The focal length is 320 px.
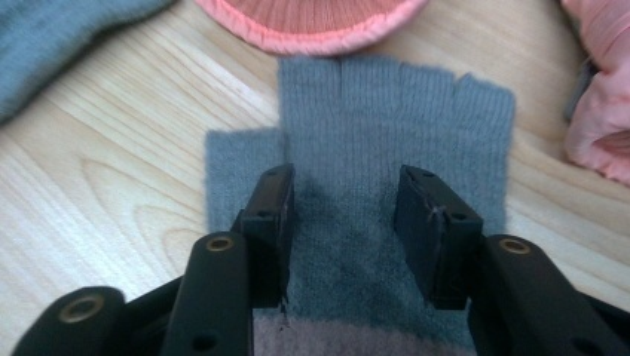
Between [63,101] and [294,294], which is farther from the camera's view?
[63,101]

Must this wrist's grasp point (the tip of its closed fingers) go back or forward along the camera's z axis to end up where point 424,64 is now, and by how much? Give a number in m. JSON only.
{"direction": "forward", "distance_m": 0.027}

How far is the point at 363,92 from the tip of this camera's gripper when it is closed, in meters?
0.041

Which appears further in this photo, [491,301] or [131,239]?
[131,239]

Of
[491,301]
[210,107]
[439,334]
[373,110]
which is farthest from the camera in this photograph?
[210,107]

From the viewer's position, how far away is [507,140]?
4.93 inches

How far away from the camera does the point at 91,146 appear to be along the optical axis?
0.128 metres

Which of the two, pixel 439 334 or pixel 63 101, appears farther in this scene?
pixel 63 101

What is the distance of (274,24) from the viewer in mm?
129

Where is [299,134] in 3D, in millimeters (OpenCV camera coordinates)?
(-5, -15, 110)

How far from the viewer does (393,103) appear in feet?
0.369

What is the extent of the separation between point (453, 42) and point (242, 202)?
11.6cm

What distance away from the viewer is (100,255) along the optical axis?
4.49 inches

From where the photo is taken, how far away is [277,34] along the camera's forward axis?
130 millimetres

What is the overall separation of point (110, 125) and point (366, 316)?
12.2 centimetres

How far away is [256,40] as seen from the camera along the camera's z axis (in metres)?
0.134

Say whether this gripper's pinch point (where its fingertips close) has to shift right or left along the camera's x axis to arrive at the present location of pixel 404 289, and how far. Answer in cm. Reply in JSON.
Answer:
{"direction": "right", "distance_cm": 1.7}

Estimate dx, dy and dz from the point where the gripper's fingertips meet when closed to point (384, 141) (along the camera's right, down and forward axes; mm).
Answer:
(14, -20, -6)

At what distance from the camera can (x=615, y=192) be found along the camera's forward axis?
0.119 metres

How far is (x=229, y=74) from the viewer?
0.138m

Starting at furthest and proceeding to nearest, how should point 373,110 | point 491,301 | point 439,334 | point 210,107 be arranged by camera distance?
point 210,107 > point 373,110 > point 439,334 > point 491,301

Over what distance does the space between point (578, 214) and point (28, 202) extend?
8.03 inches

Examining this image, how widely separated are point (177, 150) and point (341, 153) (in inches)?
2.62

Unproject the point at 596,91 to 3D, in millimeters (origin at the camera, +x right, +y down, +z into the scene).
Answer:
(90, -28, 102)

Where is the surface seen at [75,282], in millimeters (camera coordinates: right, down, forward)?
(-83, 36, 111)

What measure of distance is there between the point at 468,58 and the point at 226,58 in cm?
10.6
